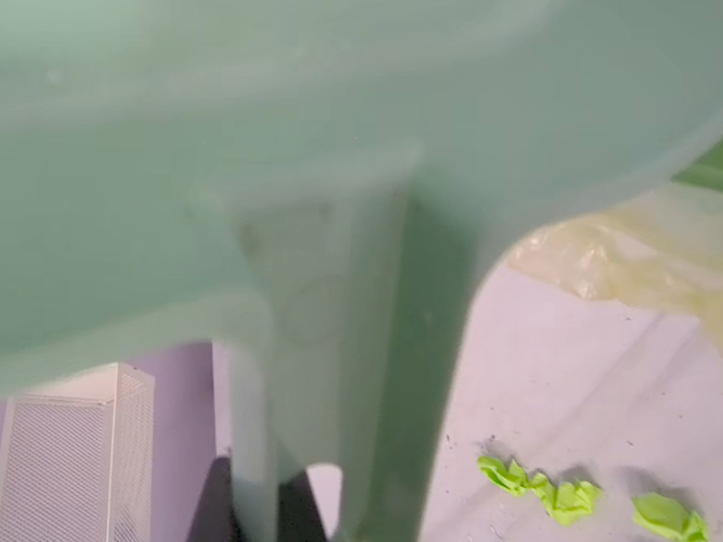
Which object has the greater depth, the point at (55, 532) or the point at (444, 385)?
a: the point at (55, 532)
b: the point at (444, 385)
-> a
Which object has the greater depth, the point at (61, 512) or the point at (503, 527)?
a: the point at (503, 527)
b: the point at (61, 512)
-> b
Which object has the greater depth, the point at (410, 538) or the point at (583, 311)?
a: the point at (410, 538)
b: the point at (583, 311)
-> b
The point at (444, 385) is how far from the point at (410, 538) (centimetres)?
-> 3 centimeters
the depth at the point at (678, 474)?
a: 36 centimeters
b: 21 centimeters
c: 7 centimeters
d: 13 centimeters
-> a
